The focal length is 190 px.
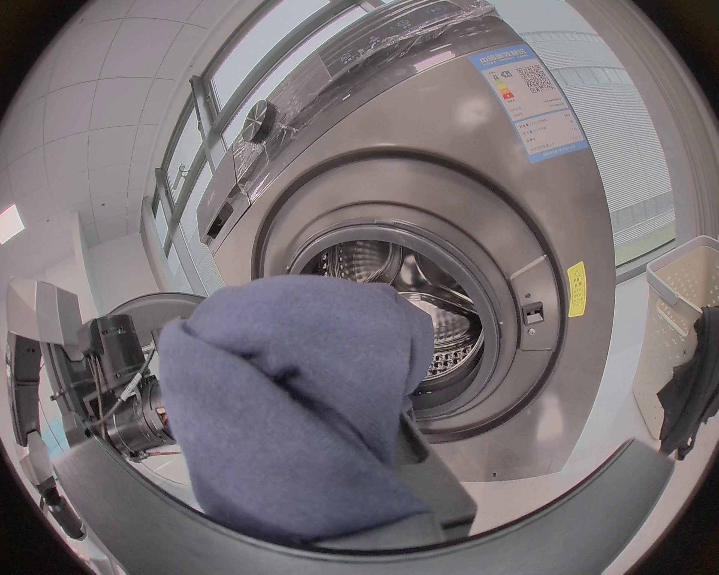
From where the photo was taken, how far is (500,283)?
6.32 inches

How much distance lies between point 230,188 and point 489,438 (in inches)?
22.00

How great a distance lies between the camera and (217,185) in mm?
264

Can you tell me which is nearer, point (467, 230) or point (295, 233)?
point (467, 230)

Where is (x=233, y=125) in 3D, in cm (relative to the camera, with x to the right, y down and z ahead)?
(-98.7, -126.6, 106.4)

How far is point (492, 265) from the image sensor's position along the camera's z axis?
0.158 meters

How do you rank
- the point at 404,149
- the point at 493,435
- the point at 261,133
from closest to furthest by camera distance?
1. the point at 404,149
2. the point at 261,133
3. the point at 493,435

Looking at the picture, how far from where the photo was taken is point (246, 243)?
283 mm

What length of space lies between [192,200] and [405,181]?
242.7cm

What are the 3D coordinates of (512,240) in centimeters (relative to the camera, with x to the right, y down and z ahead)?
(13.2, -4.1, 14.0)

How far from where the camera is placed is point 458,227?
6.29 inches

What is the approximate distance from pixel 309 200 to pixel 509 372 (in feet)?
1.039

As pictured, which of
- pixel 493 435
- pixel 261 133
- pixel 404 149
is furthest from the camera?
pixel 493 435

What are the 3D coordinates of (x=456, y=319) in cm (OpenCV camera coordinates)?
(25.8, 8.5, 48.4)

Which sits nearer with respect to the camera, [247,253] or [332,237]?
[332,237]

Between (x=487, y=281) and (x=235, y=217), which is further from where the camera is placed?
(x=235, y=217)

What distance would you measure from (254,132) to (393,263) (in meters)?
0.404

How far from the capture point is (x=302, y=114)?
0.158m

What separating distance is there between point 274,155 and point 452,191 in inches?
8.04

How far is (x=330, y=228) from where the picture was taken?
0.696ft

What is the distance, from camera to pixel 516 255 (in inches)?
5.60

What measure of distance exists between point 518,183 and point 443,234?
0.080 m

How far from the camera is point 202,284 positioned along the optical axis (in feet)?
6.352
